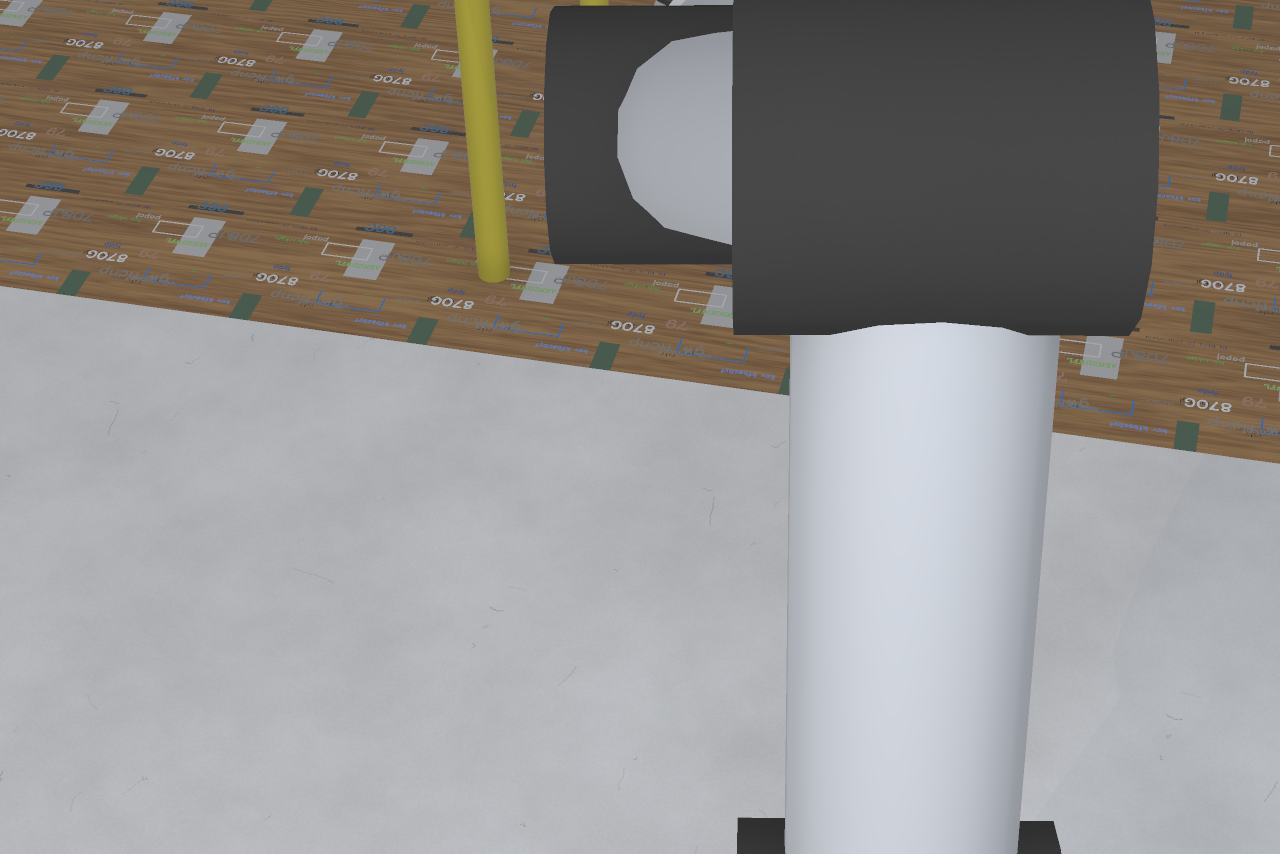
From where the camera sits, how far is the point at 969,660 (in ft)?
1.776

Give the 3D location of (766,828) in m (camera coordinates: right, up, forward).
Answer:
(0.031, -0.098, 0.624)

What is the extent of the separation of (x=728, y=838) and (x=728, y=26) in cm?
26.3

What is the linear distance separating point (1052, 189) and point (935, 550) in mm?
90

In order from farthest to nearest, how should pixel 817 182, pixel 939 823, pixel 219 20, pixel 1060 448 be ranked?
pixel 219 20, pixel 1060 448, pixel 939 823, pixel 817 182

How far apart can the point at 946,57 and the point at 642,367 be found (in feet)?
5.460

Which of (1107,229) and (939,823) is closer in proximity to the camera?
(1107,229)

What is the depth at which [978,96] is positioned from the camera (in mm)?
464

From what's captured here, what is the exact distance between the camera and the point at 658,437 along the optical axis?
0.947 metres

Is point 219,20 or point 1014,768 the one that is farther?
point 219,20

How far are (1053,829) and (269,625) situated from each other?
345mm

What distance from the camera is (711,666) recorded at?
85.8cm

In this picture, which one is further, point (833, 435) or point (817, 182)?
point (833, 435)

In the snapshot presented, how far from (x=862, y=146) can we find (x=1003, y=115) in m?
0.026

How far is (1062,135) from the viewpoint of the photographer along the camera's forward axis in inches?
18.27

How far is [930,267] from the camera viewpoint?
1.555ft

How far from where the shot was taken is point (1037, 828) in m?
0.622

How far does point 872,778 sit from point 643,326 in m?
1.621

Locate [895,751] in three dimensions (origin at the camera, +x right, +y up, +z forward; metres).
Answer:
(0.055, -0.070, 0.554)

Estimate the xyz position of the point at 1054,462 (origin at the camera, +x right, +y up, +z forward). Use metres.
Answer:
(0.151, -0.013, 0.930)

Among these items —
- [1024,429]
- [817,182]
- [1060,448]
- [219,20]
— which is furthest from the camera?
[219,20]

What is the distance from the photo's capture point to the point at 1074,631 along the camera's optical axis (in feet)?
2.840

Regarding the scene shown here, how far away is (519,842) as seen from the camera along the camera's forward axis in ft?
2.635
